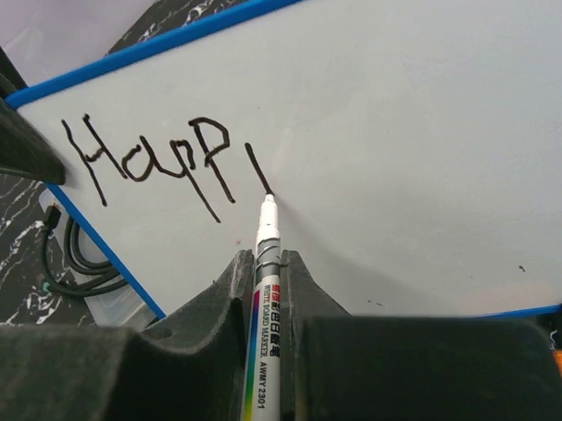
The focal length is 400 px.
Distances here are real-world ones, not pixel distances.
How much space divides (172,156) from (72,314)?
0.290m

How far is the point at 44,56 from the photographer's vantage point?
1.991 feet

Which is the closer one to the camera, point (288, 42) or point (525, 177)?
point (288, 42)

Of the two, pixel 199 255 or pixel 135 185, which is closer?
pixel 135 185

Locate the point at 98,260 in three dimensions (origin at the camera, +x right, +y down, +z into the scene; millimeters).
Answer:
(-161, 44, 355)

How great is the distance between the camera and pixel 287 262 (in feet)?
0.408

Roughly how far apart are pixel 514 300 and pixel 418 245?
0.231 feet

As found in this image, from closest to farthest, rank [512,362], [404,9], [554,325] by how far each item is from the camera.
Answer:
[512,362], [404,9], [554,325]

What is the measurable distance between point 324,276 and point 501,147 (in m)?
0.110

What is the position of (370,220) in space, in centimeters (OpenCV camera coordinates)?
(4.5, 0.5, 19.9)

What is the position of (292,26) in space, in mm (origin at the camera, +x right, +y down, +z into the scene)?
(4, -68, 149)

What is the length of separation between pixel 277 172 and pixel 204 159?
0.114 feet

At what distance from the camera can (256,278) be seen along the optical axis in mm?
123

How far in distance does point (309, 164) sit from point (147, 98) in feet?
0.249

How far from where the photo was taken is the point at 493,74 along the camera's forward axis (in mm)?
152

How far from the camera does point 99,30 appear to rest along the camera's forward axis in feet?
2.135

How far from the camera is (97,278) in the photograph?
33.3 centimetres

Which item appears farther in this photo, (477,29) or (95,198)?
(95,198)

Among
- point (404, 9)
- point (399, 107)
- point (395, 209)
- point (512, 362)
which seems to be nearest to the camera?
point (512, 362)

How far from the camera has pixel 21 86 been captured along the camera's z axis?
0.618 feet

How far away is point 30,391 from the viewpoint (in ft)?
0.101

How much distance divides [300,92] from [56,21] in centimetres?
60.1

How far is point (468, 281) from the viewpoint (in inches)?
8.52
